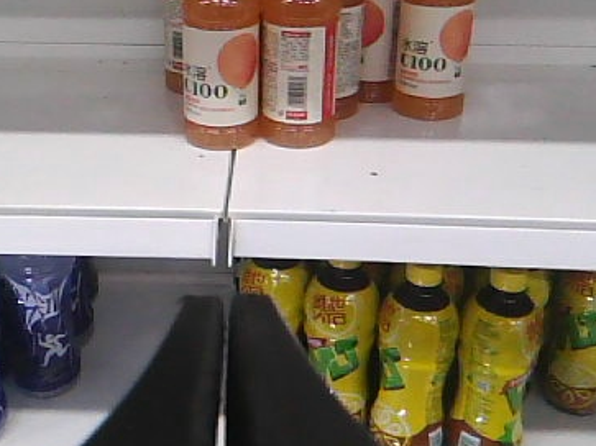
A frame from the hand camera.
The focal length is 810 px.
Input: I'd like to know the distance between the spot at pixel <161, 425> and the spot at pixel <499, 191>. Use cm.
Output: 56.6 centimetres
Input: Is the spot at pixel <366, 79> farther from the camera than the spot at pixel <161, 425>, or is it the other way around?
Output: the spot at pixel <366, 79>
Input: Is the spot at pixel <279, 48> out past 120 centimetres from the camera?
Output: no
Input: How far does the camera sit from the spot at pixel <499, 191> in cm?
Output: 62.3 centimetres
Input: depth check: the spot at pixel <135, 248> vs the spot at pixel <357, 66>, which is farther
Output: the spot at pixel <357, 66>
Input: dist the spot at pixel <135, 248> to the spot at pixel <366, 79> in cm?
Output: 29.1 centimetres
